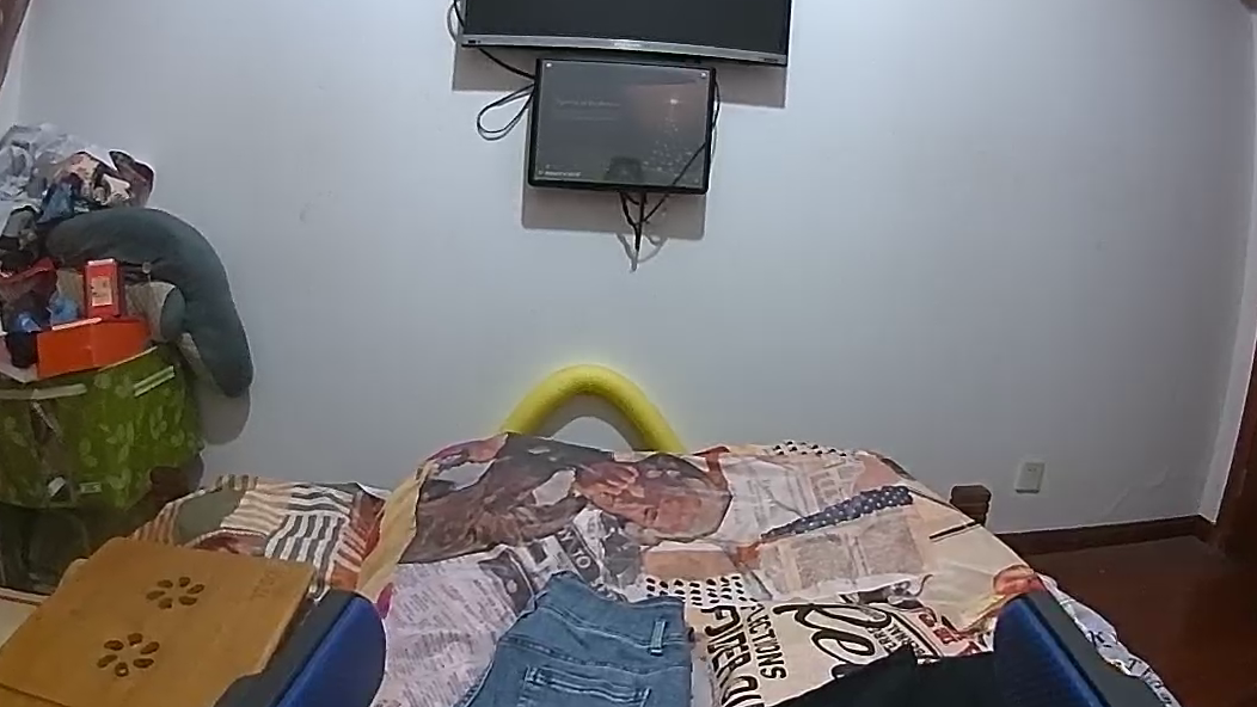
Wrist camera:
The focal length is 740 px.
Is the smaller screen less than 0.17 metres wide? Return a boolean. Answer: False
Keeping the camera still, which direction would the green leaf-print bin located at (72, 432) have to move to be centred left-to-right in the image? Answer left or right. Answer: Right
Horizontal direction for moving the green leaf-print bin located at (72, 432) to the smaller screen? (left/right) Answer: Right
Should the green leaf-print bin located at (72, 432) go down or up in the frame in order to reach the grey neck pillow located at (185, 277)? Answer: Up
